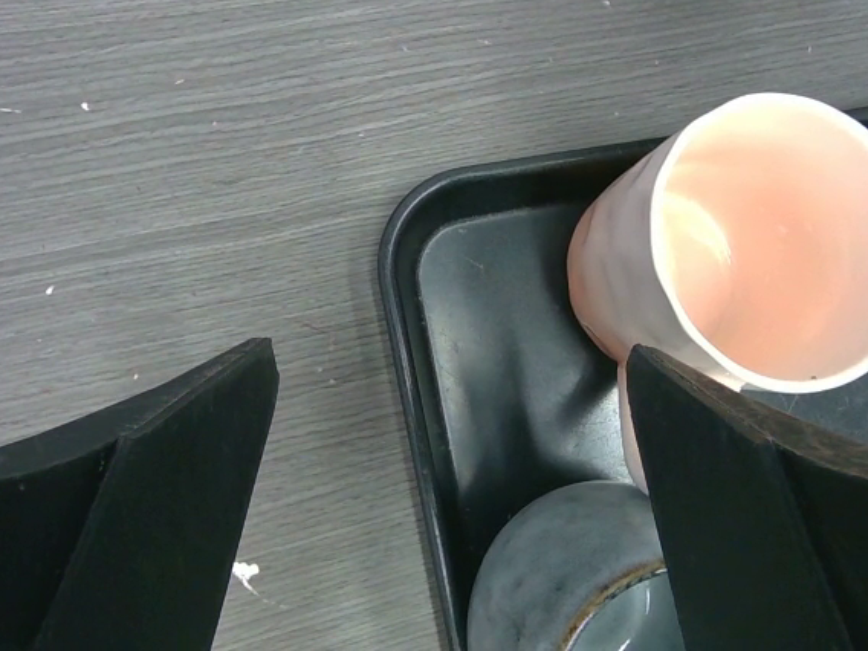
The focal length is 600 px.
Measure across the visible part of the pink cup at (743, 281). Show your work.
Physical size ≈ 8.0 cm
Endpoints: (668, 139), (802, 391)
Size in pixels = √((802 − 668)² + (391 − 139)²) = 285 px
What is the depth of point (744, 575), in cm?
8.9
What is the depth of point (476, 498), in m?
0.23
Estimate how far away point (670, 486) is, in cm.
12.0
